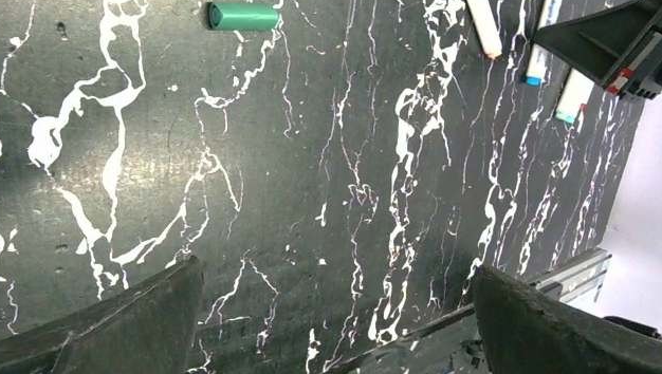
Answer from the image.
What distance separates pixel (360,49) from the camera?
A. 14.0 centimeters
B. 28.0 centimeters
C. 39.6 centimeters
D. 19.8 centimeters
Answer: B. 28.0 centimeters
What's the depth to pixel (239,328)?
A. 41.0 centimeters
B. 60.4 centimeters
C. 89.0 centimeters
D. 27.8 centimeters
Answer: D. 27.8 centimeters
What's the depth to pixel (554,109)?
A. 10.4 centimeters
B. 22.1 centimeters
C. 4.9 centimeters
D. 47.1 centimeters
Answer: D. 47.1 centimeters
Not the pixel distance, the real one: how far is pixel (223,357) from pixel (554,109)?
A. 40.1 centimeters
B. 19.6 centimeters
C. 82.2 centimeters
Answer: A. 40.1 centimeters
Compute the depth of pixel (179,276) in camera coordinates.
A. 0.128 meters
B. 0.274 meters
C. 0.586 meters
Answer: A. 0.128 meters
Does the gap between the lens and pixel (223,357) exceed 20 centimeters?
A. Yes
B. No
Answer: A. Yes
